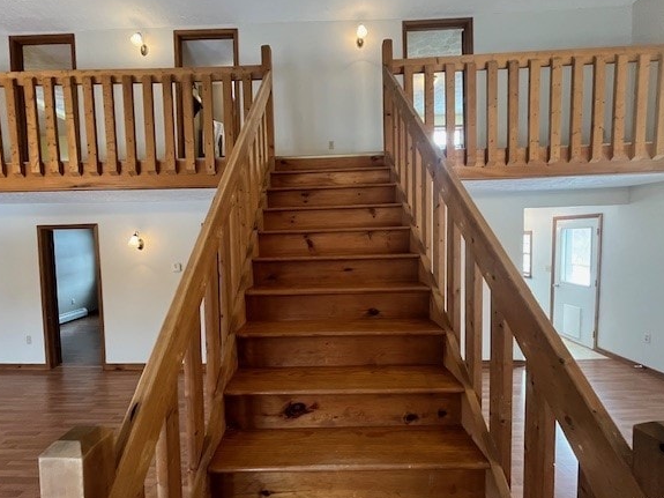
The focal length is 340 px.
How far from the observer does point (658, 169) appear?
118 inches

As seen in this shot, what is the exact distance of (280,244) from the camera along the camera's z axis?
8.06 ft

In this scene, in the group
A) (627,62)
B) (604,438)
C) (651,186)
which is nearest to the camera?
(604,438)

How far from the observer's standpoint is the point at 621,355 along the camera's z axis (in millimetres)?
4579

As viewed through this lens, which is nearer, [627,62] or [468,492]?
[468,492]

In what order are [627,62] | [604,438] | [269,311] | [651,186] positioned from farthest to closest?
[651,186], [627,62], [269,311], [604,438]

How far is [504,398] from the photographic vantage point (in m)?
1.32

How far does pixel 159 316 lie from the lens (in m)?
4.38

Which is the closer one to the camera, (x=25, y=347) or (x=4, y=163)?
(x=4, y=163)

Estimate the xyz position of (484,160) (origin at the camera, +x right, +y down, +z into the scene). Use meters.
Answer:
(1.30, -0.76, 2.99)

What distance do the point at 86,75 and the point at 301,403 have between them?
320 centimetres

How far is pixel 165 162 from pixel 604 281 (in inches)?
223

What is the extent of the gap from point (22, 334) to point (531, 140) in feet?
20.8

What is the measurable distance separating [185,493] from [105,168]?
8.55 ft

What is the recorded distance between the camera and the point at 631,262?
14.6 ft

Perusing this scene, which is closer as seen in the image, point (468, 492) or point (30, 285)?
point (468, 492)

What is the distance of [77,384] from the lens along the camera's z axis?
3962 mm

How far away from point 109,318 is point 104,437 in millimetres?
4404

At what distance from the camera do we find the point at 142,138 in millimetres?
4138

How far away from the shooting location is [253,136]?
2319 millimetres

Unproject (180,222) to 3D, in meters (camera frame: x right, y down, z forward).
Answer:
(-1.95, -0.34, 4.32)

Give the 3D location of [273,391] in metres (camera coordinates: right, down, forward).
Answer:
(-0.27, 0.64, 1.53)

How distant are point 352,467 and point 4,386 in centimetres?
480
